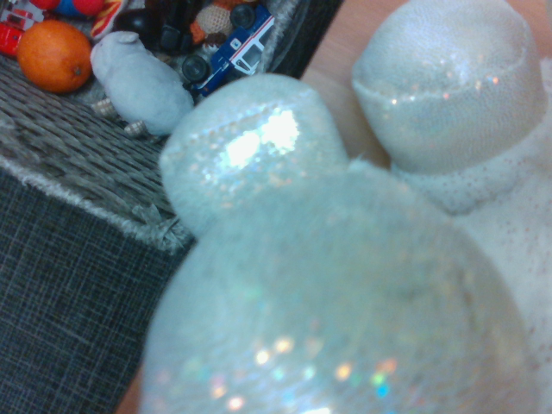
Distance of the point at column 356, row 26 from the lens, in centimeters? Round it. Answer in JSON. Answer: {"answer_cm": 16}
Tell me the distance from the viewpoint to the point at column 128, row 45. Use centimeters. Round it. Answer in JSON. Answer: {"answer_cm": 57}
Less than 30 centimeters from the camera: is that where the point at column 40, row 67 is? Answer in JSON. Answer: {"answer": false}
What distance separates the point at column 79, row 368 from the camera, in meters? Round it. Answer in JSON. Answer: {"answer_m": 0.67}
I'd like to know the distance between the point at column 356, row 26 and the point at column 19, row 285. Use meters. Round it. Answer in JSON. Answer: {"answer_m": 0.64}
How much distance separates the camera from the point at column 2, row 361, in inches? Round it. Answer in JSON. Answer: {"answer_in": 27}
